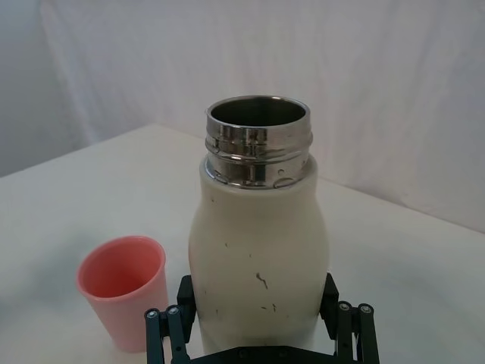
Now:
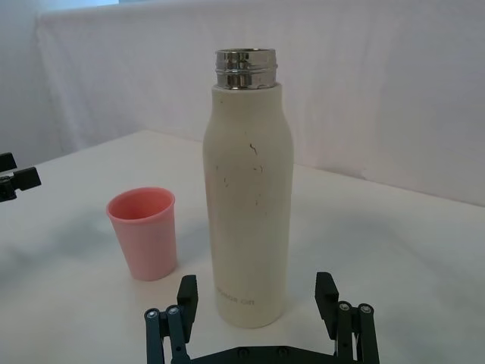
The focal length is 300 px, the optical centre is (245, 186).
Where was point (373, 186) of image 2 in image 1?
[415, 217]
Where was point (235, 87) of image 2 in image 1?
[235, 183]
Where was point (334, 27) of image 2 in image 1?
[384, 19]
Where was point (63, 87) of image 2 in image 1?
[70, 71]
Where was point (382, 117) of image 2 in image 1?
[436, 136]
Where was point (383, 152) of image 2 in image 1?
[431, 178]
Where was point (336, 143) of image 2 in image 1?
[372, 161]
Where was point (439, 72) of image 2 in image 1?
out of view
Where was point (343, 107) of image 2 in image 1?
[386, 120]
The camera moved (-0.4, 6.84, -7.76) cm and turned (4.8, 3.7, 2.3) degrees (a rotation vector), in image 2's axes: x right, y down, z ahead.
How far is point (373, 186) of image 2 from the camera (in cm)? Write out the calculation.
Same point in image 1: (415, 217)
Lens distortion: small
Without the rotation = (415, 217) rotated by (-4.8, -3.7, -2.3) degrees = (394, 235)
Disparity in y = 235 - 186 = 49 px
Pixels from centre = 235 - 186 = 49 px
Depth = (focal length · move down - pixels from centre · move ahead) / disparity = (300 · 6.84 - 49 · (-7.76)) / 49 = (2052 - (-380.24)) / 49 = 2432.24 / 49 = 49.6 cm
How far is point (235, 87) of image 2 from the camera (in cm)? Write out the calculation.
Same point in image 1: (235, 183)
Lens distortion: small
Without the rotation = (235, 183) rotated by (-4.8, -3.7, -2.3) degrees = (216, 209)
Disparity in y = 209 - 87 = 122 px
Pixels from centre = 209 - 186 = 23 px
Depth = (focal length · move down - pixels from centre · move ahead) / disparity = (300 · 6.84 - 23 · (-7.76)) / 122 = (2052 - (-178.48)) / 122 = 2230.48 / 122 = 18.3 cm
